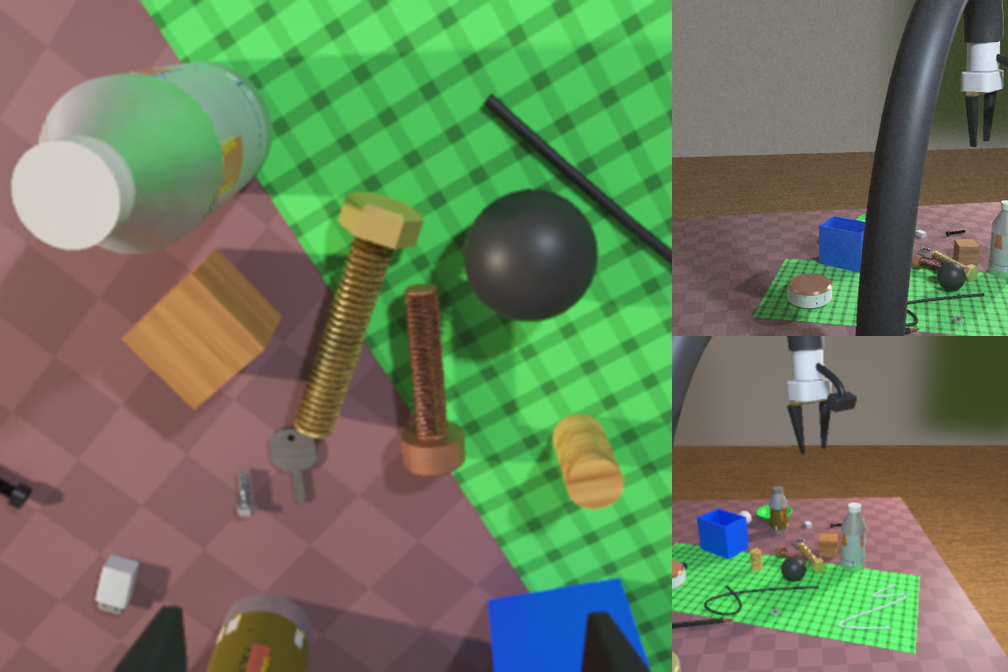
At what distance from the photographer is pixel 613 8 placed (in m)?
0.352

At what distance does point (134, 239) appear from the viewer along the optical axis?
0.276m

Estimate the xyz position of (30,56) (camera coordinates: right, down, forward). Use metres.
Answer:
(-0.134, -0.123, 0.387)

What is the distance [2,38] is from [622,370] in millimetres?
321

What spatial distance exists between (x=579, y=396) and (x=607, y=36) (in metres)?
0.166

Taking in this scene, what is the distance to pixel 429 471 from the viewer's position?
401 millimetres

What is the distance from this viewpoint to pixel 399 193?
0.388 m

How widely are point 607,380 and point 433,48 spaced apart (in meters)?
0.175

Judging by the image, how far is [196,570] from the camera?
0.472m

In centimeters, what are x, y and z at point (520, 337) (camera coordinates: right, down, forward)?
(8.8, 0.0, 40.5)

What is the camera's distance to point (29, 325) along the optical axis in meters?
0.432

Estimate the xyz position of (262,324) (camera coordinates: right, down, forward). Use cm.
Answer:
(-3.3, -0.5, 39.0)

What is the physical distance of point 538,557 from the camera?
44.6 cm

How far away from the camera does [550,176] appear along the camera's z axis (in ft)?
1.241

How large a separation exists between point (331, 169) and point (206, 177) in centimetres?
11.8

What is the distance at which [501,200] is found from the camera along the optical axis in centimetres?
35.2
